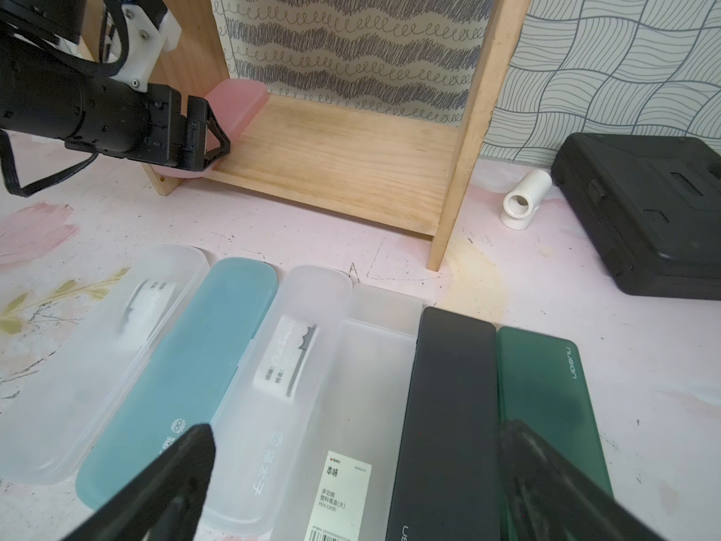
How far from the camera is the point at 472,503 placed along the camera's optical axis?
0.675 feet

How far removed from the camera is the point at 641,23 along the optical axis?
38.5 centimetres

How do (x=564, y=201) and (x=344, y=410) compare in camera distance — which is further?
(x=564, y=201)

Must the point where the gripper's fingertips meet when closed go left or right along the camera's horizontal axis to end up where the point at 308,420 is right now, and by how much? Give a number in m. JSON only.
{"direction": "left", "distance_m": 0.039}

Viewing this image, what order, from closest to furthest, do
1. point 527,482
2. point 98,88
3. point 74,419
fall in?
point 527,482
point 98,88
point 74,419

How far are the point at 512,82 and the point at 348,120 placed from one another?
0.840 ft

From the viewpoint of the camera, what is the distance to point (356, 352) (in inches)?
10.94

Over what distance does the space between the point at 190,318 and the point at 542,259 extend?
404mm

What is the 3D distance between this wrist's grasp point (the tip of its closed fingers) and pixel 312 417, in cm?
16.2

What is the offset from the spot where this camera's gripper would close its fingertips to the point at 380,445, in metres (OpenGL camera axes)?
(0.016, -0.072, -0.132)

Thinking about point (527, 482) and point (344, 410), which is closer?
point (527, 482)

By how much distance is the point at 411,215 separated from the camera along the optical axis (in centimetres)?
32.0

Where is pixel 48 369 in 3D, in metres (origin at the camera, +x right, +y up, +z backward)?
(-0.288, -0.085, -0.272)

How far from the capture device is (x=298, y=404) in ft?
0.813

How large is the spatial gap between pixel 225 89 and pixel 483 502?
539mm

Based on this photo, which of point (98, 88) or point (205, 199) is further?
point (205, 199)

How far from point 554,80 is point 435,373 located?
1.462 feet

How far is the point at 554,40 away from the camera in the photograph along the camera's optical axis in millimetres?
413

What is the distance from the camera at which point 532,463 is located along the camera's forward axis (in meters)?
0.076

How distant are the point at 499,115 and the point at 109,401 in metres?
0.606

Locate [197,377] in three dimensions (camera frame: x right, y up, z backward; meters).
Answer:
(-0.141, -0.086, -0.260)

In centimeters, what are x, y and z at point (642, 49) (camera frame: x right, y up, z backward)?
(36.8, 27.0, -40.1)

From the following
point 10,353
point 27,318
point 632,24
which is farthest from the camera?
point 632,24

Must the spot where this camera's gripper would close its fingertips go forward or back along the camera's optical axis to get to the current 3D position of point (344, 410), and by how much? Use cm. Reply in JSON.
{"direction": "forward", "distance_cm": 14.8}

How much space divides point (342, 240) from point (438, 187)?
128 mm

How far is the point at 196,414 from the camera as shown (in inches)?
9.54

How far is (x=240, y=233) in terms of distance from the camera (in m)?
0.384
